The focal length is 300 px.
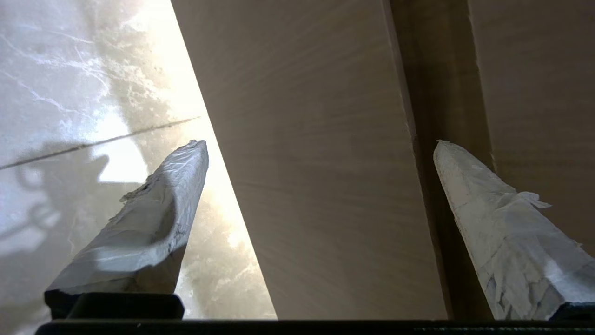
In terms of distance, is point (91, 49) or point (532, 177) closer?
point (532, 177)

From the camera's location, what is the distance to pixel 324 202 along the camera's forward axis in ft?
0.665

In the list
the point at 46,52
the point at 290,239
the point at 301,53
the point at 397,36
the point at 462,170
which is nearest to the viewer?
the point at 462,170

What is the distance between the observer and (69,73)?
17.23 inches

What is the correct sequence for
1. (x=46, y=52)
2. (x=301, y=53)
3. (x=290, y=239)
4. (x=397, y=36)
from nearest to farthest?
(x=397, y=36)
(x=301, y=53)
(x=290, y=239)
(x=46, y=52)

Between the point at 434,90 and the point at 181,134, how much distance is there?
1.567 feet

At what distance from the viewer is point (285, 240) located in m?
0.269

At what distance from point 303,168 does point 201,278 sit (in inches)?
17.13

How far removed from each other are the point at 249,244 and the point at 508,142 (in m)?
0.543

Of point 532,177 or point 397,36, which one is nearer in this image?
point 532,177

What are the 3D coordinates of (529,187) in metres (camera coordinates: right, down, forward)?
(0.085, 0.007, 0.111)

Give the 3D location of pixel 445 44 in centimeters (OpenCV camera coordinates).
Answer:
(5.8, -4.9, 11.8)

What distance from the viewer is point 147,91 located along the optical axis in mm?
495

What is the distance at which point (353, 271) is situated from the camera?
0.659 feet

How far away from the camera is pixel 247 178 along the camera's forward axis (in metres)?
0.300

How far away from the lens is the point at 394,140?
0.466 ft

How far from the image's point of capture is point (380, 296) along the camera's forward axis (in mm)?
187

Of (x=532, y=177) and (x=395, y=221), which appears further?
(x=395, y=221)

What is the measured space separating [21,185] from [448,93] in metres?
0.534

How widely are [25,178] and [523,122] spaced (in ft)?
1.821

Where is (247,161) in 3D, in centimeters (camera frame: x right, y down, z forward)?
(-4.9, -0.7, 28.6)

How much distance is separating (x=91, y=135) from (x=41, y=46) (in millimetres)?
135

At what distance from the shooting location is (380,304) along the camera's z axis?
192 millimetres
